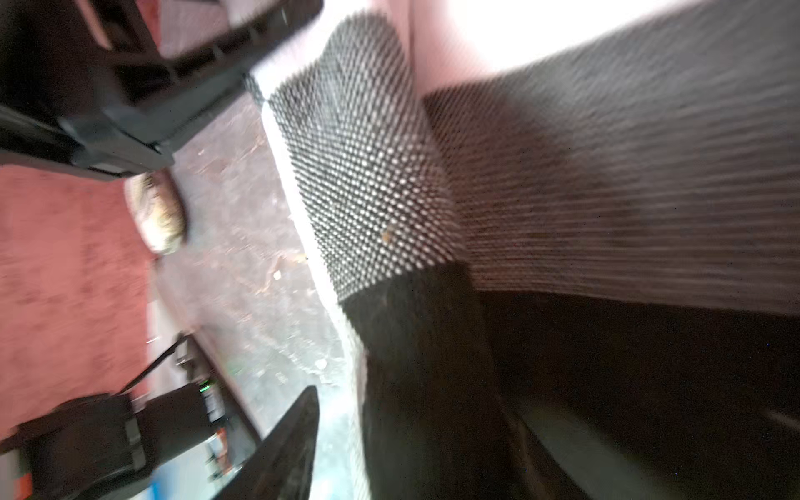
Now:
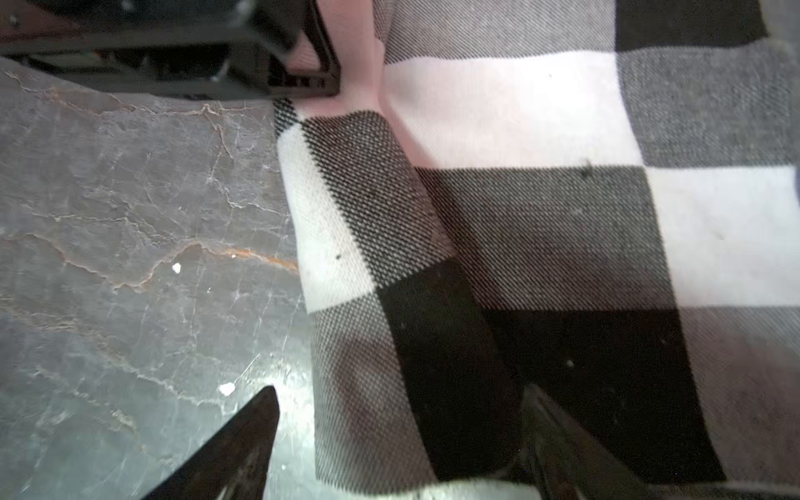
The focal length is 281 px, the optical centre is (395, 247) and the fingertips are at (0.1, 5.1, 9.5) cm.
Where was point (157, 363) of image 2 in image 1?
[285, 343]
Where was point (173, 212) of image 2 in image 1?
[265, 234]
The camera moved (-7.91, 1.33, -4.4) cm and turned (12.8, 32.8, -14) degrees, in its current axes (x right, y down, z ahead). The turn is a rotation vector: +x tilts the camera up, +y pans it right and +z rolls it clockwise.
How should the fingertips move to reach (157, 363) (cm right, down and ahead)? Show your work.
In image 1: (285, 343)
Lens distortion: small
Without the rotation = (285, 343) rotated by (-12.8, -32.8, 14) degrees = (-103, 434)
Disparity in x = -103 - 157 = -260 px
Pixels from centre = -103 - 395 = -498 px
Depth = (focal length * move right - pixels from centre * move ahead) / disparity = (281 * (-7.91) - (-498) * (-4.4)) / (-260) = (-2222.71 - 2191.2) / (-260) = -4413.91 / (-260) = 17.0 cm
Right of the camera: about -14.4 cm
Down from the camera: about 6.6 cm
From the fingertips = (right, down, depth) - fingertips = (-14.4, 6.6, 17.0) - (0.1, 5.1, 9.5) = (-14.5, 1.5, 7.5) cm
Between the fingers? no
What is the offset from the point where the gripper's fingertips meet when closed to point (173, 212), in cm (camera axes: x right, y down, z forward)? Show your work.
In image 1: (265, 234)
Lens distortion: small
Without the rotation = (265, 234) rotated by (-12.8, -32.8, 14) degrees = (-41, 229)
Disparity in x = -41 - 173 = -214 px
Pixels from centre = -41 - 395 = -436 px
Depth = (focal length * move right - pixels from centre * move ahead) / disparity = (281 * (-7.91) - (-436) * (-4.4)) / (-214) = (-2222.71 - 1918.4) / (-214) = -4141.11 / (-214) = 19.4 cm
Right of the camera: about -15.4 cm
Down from the camera: about -2.2 cm
From the fingertips = (right, down, depth) - fingertips = (-15.4, -2.2, 19.4) - (0.1, 5.1, 9.5) = (-15.5, -7.3, 9.9) cm
Between the fingers? no
